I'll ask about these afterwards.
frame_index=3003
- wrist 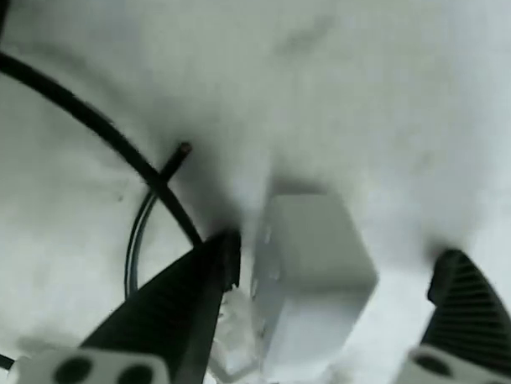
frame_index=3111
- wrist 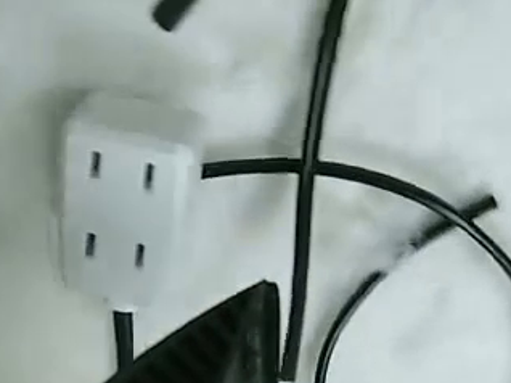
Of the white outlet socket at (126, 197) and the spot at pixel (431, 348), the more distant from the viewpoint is the spot at pixel (431, 348).
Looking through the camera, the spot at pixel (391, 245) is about 190 mm away.
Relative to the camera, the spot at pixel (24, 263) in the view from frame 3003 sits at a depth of 148 mm.
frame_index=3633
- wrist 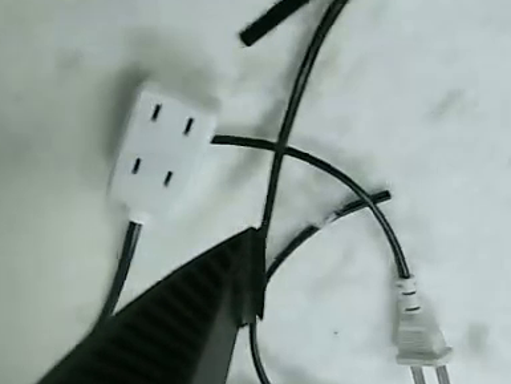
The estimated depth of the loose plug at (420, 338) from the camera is 257 mm.
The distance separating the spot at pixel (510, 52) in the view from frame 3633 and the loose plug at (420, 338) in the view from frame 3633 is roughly 126 mm.
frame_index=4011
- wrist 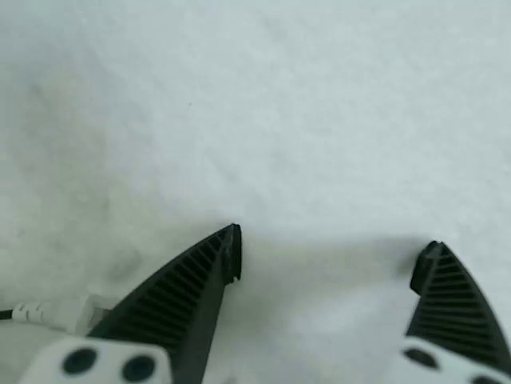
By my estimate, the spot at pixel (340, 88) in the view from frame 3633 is 235 mm from the camera.
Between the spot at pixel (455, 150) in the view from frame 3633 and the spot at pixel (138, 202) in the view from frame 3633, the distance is 131 mm.
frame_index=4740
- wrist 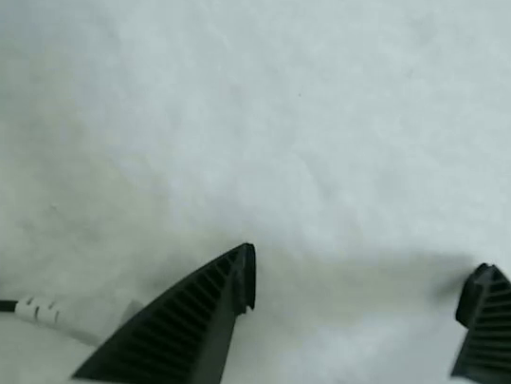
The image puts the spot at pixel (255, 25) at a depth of 122 mm.
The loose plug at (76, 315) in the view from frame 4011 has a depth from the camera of 119 mm.
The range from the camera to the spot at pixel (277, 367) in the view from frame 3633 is 264 mm.
